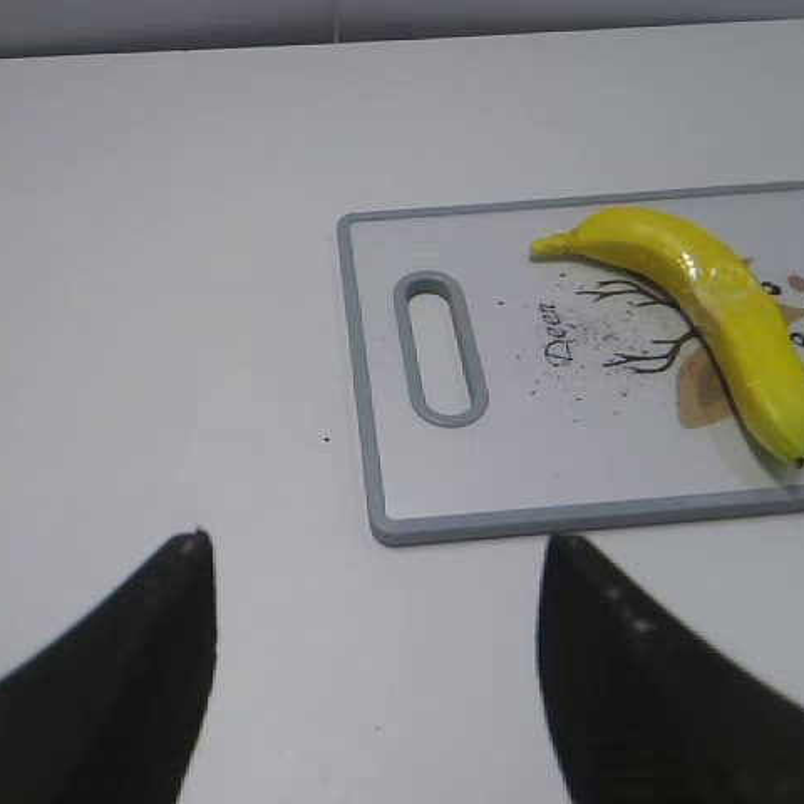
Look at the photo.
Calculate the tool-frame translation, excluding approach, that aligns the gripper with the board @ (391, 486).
10 millimetres right and 114 millimetres down
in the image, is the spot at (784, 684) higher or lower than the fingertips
lower
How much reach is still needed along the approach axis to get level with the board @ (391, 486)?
248 millimetres
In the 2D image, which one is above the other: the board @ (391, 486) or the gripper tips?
the board @ (391, 486)
